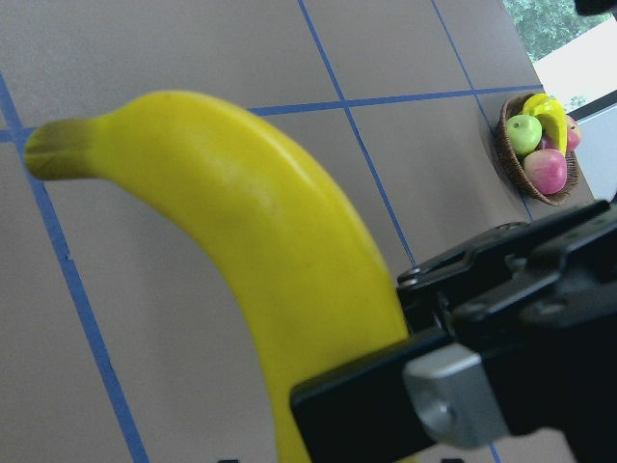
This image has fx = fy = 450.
From where the camera stands, is the red apple @ <545, 166> or the banana @ <292, 248> closer? Answer: the banana
Do you know how wide the red apple @ <545, 166> is? A rough figure will do. Answer: 3 in
Camera distance of the basket @ <513, 106>? A rough figure will do. Answer: 35 in
What's the 3D distance the red apple @ <545, 166> to the banana @ <292, 248>? A rough figure will do. Answer: 33 in
